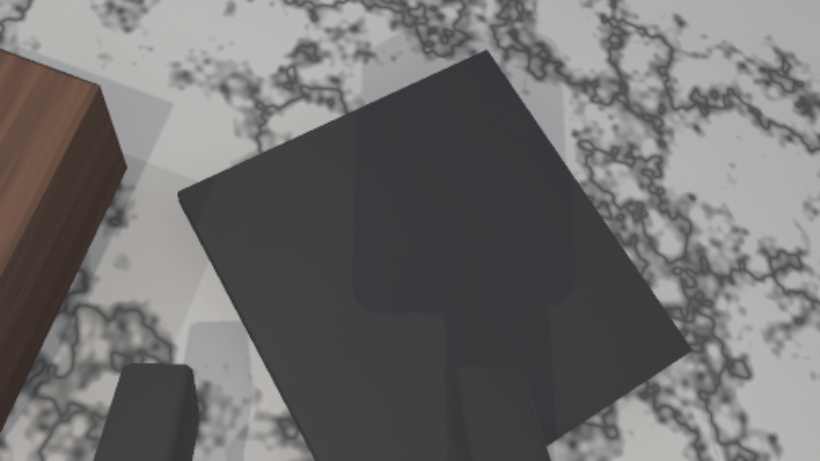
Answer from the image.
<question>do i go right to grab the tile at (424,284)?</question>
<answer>yes</answer>
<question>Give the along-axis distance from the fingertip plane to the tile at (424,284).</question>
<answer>3.3 centimeters</answer>
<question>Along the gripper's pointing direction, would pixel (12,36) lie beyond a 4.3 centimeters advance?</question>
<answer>yes</answer>
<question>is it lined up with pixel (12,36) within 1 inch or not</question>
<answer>no</answer>
